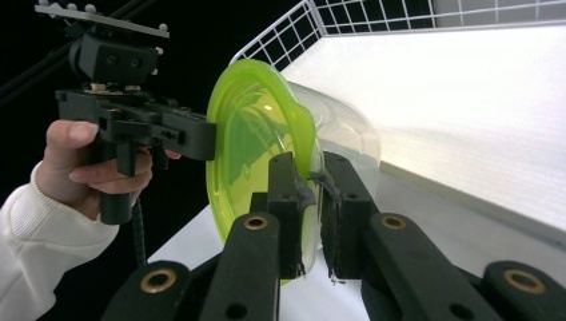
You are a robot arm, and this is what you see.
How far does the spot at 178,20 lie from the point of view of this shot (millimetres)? 1036
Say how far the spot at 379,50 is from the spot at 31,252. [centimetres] 38.6
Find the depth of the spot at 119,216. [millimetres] 272
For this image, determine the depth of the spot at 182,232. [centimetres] 57.3
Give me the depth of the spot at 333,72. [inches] 12.6
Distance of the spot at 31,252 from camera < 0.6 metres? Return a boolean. true
